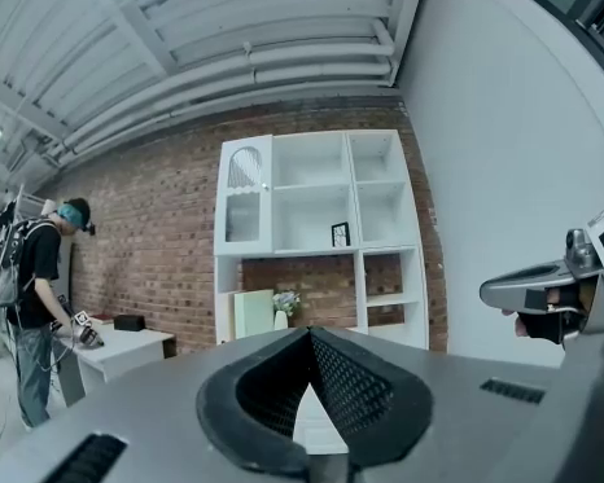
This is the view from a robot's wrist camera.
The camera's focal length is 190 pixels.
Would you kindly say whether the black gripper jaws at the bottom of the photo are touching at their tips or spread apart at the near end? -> Spread apart at the near end
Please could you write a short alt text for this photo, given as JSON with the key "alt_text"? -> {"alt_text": "Wide-angle view over a black gripper towards a white shelving unit, with a person wearing a backpack standing at a white table on the left"}
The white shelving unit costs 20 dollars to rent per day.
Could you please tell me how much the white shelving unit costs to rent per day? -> 20 dollars
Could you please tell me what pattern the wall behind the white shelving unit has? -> A brick pattern
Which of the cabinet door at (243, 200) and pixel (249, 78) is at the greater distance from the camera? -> pixel (249, 78)
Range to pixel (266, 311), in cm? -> 97.8
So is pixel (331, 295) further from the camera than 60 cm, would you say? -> Yes
